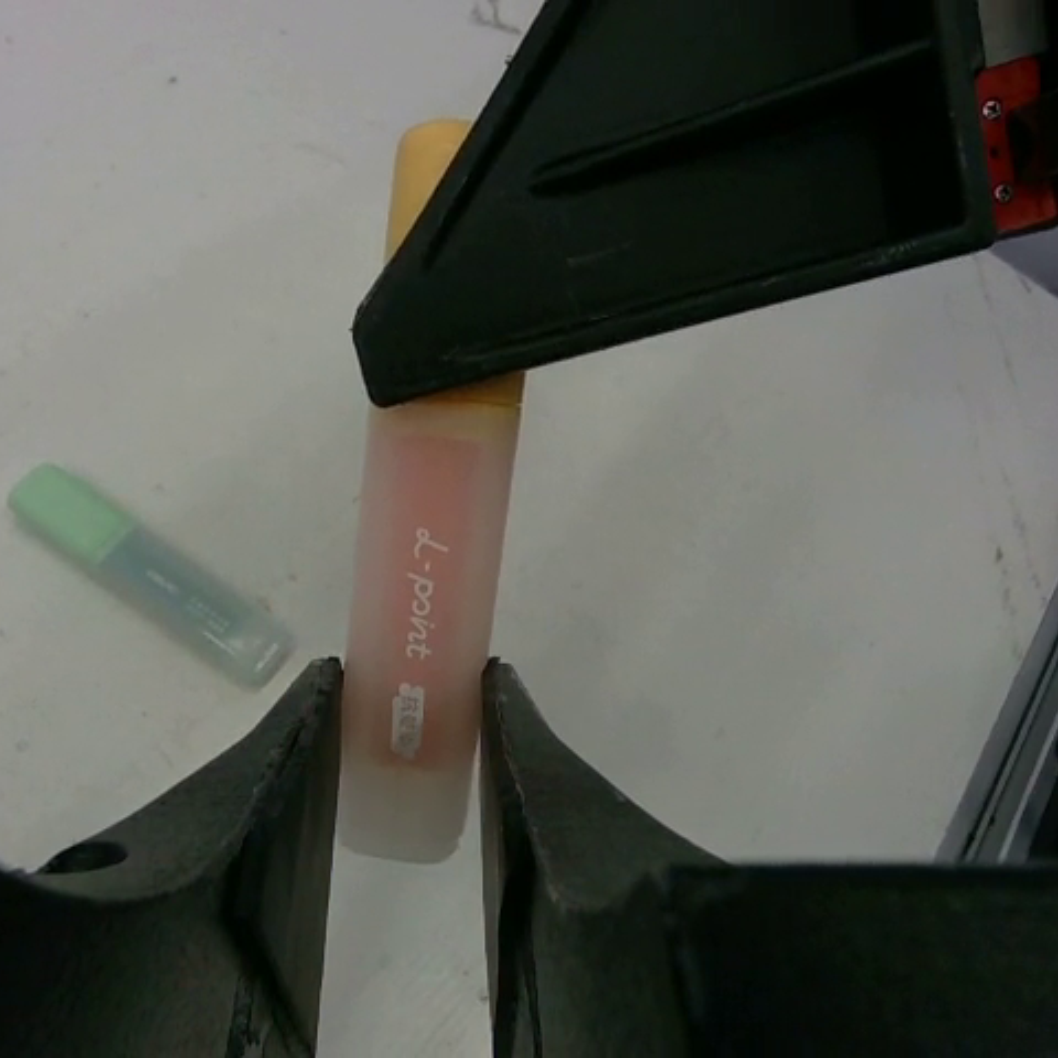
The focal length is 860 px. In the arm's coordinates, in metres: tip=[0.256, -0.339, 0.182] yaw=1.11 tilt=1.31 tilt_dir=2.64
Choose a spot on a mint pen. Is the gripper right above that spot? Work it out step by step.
Mint pen: at (217, 618)
Going straight down, the gripper lands at: (424, 677)
Offset right in the picture ≈ -0.057 m
Offset up in the picture ≈ 0.071 m
Picture right, in the arm's axes = (cos(yaw), sin(yaw)) = (cos(1.11), sin(1.11)) = (0.445, 0.896)
Picture up, in the arm's axes = (-sin(yaw), cos(yaw)) = (-0.896, 0.445)
Move = offset right × picture right + offset up × picture up = -0.057 × (0.445, 0.896) + 0.071 × (-0.896, 0.445) = (-0.089, -0.019) m
Goal = tip + move = (0.256, -0.339) + (-0.089, -0.019) = (0.167, -0.358) m
Distance to move = √((-0.089)² + (-0.019)²) = 0.091 m
Lined up (within 0.02 m)? 0.091 ≥ 0.02, so no
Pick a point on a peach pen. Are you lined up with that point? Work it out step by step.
Peach pen: at (441, 452)
Going straight down, the gripper lands at: (424, 677)
Offset right in the picture ≈ -0.002 m
Offset up in the picture ≈ 0.025 m
Picture right, in the arm's axes = (cos(yaw), sin(yaw)) = (cos(1.11), sin(1.11)) = (0.445, 0.896)
Picture up, in the arm's axes = (-sin(yaw), cos(yaw)) = (-0.896, 0.445)
Move = offset right × picture right + offset up × picture up = -0.002 × (0.445, 0.896) + 0.025 × (-0.896, 0.445) = (-0.023, 0.009) m
Goal = tip + move = (0.256, -0.339) + (-0.023, 0.009) = (0.233, -0.330) m
Distance to move = √((-0.023)² + 0.009²) = 0.025 m
Lined up (within 0.02 m)? 0.025 ≥ 0.02, so no
